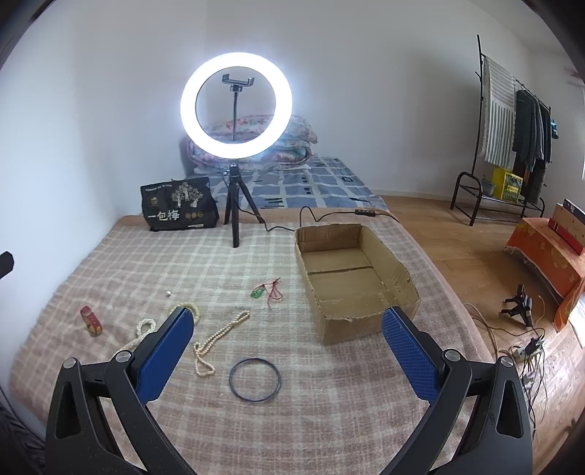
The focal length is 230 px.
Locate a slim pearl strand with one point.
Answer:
(219,338)

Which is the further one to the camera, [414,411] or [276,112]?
[276,112]

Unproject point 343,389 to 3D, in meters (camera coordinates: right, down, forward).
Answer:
(0.073, 0.192, 0.244)

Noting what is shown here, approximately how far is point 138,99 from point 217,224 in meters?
0.682

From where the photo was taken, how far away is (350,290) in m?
0.401

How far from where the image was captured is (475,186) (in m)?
1.497

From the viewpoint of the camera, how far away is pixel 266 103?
4.617 ft

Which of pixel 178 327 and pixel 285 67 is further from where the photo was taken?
pixel 285 67

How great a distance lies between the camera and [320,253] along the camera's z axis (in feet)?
1.656

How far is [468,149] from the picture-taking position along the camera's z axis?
1.482 metres

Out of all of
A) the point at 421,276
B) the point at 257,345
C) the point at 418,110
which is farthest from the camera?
the point at 418,110

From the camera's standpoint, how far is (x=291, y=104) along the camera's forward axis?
416 mm

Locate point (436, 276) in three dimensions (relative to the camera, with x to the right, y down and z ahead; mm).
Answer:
(319, 71, 405)

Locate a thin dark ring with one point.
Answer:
(255, 380)

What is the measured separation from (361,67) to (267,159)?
1.068 metres

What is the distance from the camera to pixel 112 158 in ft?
1.875

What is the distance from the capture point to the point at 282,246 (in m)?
0.540

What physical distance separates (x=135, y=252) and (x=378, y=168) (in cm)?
177.2

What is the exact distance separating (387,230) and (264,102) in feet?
4.424
